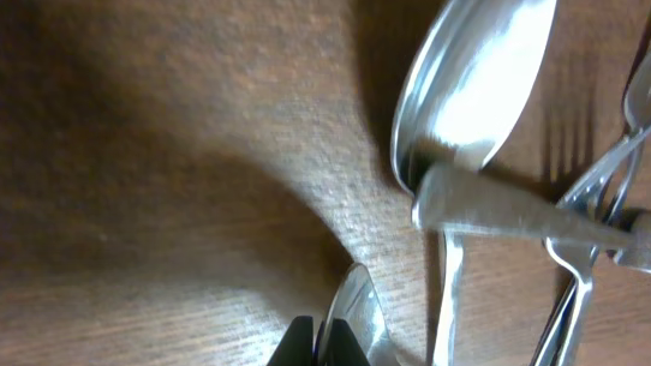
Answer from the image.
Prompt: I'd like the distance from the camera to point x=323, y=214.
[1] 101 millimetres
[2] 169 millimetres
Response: [1]

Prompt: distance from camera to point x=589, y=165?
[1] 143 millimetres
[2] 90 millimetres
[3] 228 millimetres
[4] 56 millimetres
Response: [1]

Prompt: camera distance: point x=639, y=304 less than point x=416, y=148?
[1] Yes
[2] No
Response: [2]

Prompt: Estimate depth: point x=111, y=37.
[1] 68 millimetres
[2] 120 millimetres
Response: [1]

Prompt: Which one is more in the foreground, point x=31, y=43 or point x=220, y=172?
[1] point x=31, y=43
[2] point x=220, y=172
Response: [1]

